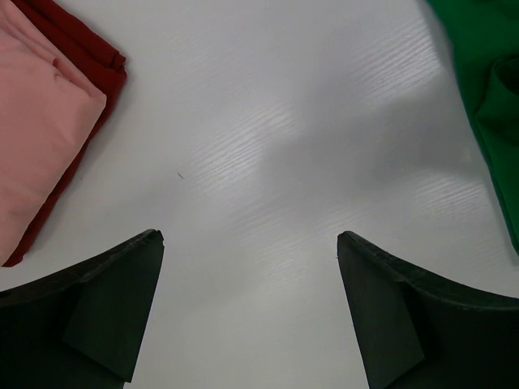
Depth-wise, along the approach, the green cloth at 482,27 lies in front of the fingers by 0.167 m.
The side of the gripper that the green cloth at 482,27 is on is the right.
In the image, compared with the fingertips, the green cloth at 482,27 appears higher.
